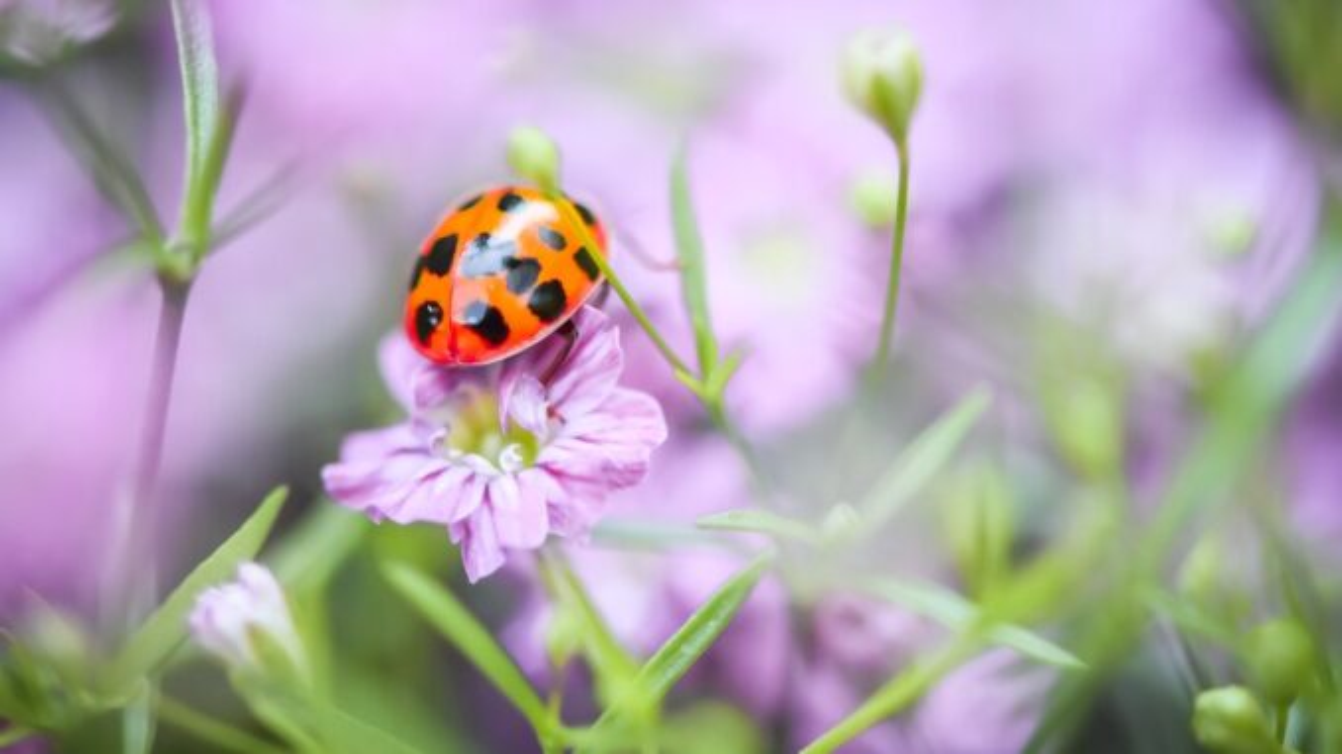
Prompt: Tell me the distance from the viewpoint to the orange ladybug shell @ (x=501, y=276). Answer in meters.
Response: 0.079

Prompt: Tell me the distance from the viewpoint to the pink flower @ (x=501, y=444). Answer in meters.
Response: 0.079

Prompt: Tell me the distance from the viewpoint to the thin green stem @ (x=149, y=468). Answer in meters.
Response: 0.077

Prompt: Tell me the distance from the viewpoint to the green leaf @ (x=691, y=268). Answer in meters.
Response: 0.079

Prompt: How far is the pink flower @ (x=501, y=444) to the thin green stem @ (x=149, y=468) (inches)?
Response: 0.4

